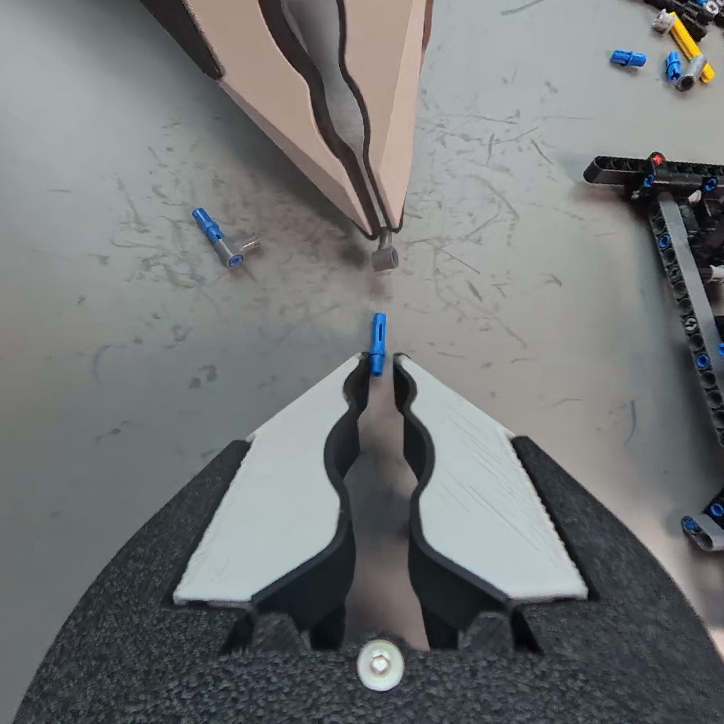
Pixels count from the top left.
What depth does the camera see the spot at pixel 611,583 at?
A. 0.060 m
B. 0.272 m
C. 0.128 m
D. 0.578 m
A
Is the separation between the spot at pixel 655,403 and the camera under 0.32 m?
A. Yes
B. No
A
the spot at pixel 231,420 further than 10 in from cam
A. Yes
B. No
B
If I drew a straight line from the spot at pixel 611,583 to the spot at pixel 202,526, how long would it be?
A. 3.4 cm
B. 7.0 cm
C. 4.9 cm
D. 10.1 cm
B
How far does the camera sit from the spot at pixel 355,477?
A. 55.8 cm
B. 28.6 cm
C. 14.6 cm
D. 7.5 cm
C
